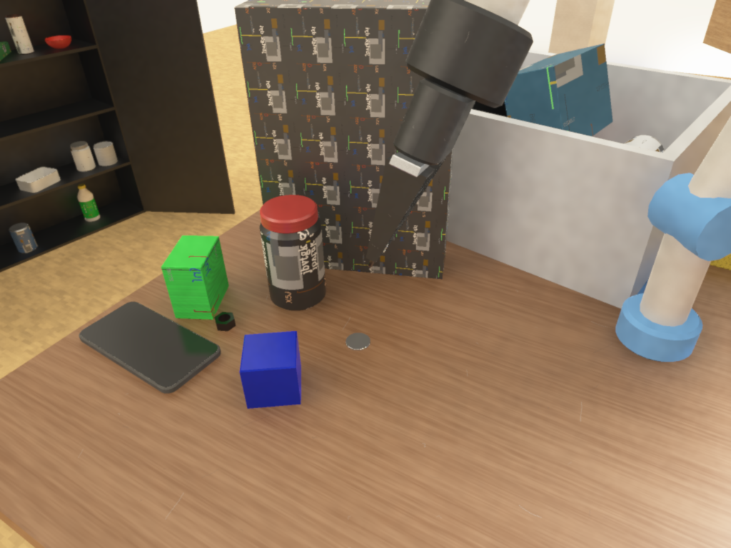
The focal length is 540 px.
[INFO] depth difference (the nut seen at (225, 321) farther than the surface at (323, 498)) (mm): 171
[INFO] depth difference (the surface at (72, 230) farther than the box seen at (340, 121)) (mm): 1928
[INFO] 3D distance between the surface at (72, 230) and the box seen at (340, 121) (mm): 2329
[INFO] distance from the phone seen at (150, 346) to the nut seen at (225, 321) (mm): 78
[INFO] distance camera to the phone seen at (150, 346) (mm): 539
